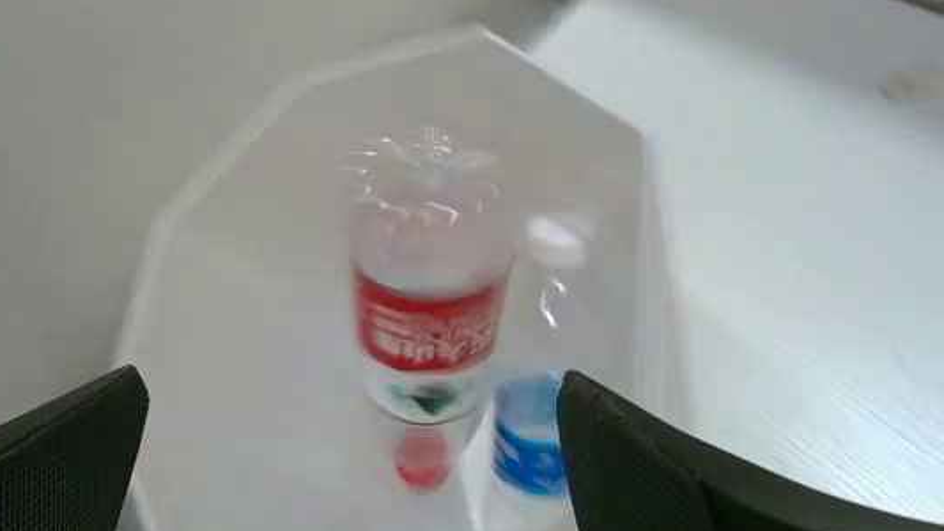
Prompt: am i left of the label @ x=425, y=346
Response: Yes.

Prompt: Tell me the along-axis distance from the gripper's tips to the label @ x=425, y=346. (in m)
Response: 0.08

